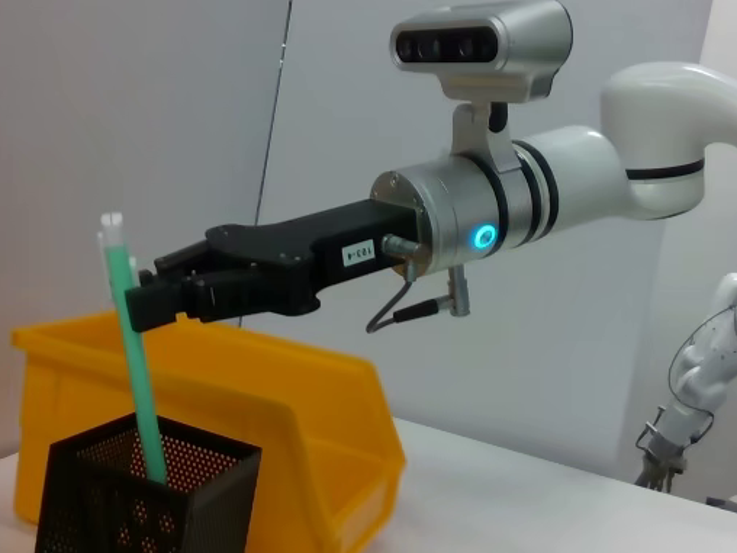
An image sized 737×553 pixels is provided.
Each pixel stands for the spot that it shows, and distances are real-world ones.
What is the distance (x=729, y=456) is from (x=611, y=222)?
202.5 centimetres

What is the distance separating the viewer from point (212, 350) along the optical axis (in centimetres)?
61.3

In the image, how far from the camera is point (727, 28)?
251.1 cm

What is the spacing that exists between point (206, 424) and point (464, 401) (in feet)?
1.496

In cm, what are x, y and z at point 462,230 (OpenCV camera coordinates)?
(4.6, -2.3, 44.1)

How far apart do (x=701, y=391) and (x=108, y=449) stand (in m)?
1.754

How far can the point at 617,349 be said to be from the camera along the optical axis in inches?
33.72

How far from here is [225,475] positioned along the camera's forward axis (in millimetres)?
388

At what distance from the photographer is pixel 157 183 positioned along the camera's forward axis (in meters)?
0.750

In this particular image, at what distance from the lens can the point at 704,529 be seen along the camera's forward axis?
74.9cm

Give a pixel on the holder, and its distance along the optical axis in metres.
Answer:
(145, 521), 0.366 metres

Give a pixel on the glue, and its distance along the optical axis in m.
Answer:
(132,347), 0.386 m

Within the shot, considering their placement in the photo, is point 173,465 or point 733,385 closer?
point 173,465

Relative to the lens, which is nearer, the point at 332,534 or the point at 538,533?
the point at 332,534

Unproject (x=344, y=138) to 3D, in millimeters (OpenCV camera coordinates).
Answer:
(-25, -142, 904)

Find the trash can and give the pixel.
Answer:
(261, 391)

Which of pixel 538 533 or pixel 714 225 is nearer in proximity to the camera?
pixel 538 533

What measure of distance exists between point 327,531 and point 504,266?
462 millimetres

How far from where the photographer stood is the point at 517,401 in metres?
0.883

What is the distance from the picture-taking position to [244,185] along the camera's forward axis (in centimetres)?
90.0
